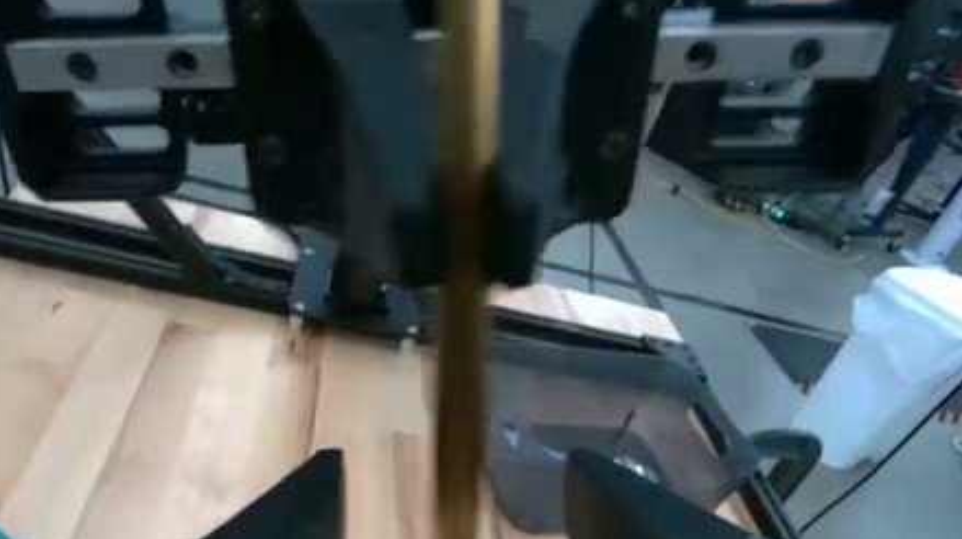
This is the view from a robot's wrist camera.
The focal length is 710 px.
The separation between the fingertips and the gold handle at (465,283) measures 39 millimeters.
